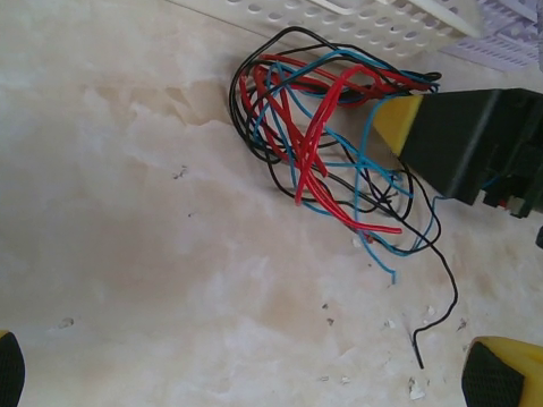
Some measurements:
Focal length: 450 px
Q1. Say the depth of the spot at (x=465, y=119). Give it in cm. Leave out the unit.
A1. 22.9

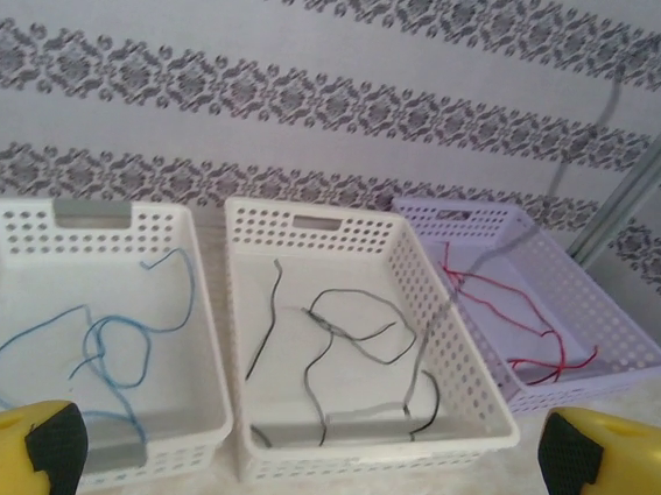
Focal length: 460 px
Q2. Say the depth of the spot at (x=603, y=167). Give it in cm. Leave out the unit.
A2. 79.5

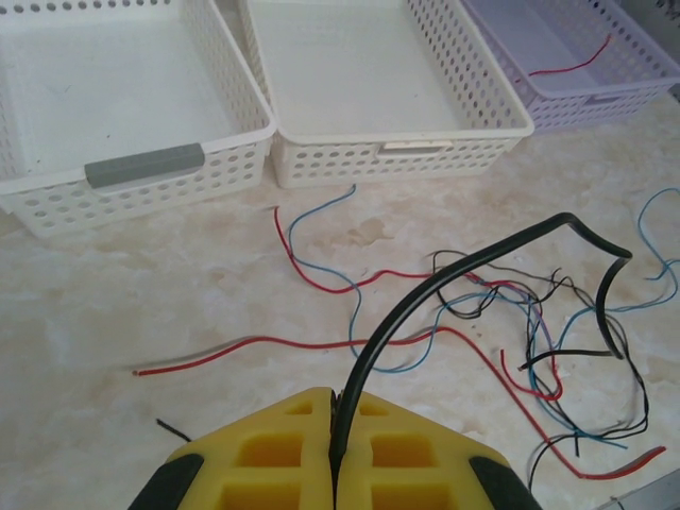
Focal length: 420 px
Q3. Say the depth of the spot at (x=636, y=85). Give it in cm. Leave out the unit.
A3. 48.5

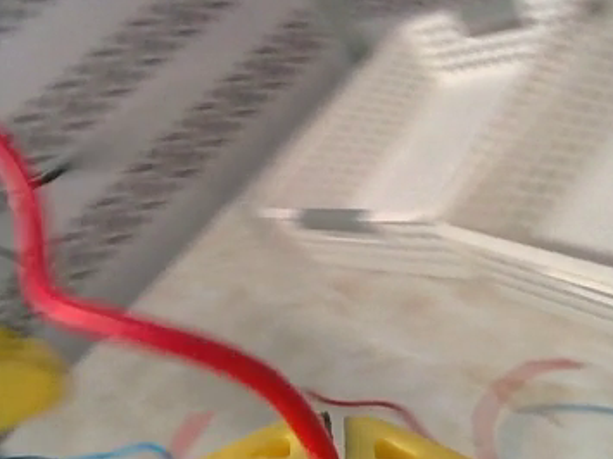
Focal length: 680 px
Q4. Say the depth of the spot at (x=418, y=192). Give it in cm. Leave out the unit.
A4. 62.9

